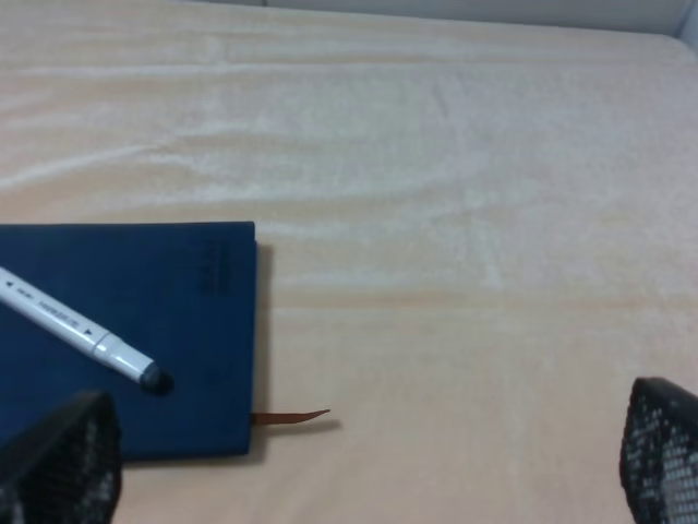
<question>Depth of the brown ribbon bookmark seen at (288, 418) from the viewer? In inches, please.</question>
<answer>14.6 in or so.</answer>
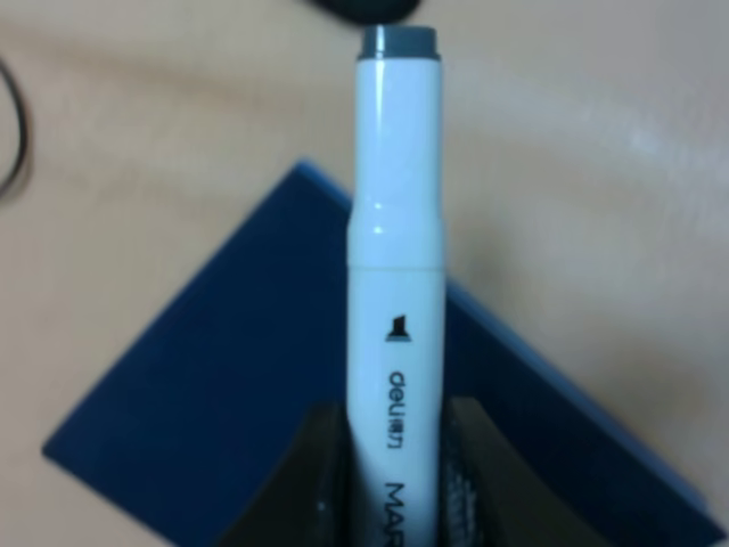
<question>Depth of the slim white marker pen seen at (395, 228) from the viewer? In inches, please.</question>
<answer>4.0 in or so.</answer>
